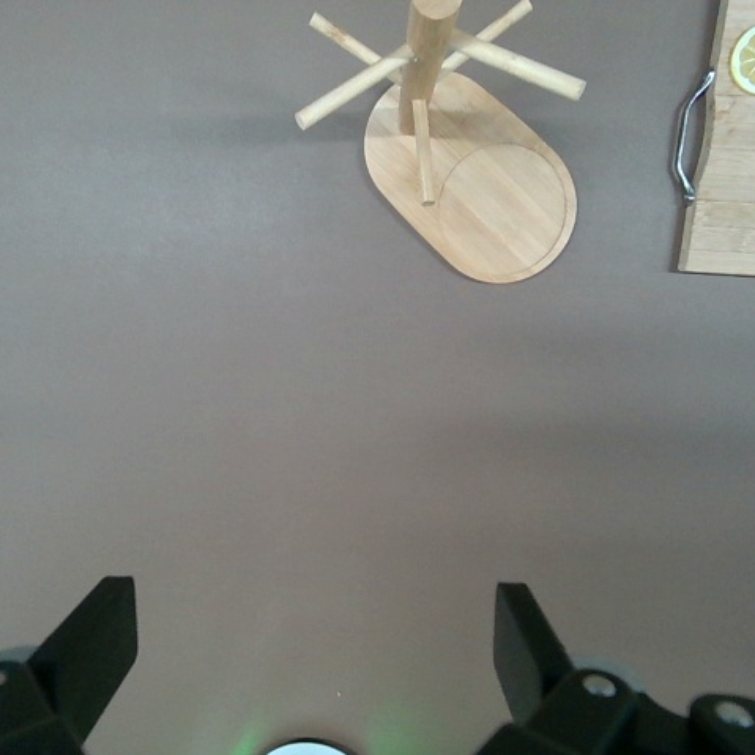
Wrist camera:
Please report the distance between the fingertips and the thin wooden dowel seen at (533, 71).
=> Close to 28.1 centimeters.
which direction should the robot hand go, and how much, to face the post seen at (424, 24) straight on
=> Slide 4.4 centimeters to the right and 22.5 centimeters up.
I'd like the distance from the camera to the post seen at (424, 24).
=> Estimated at 29.4 centimeters.
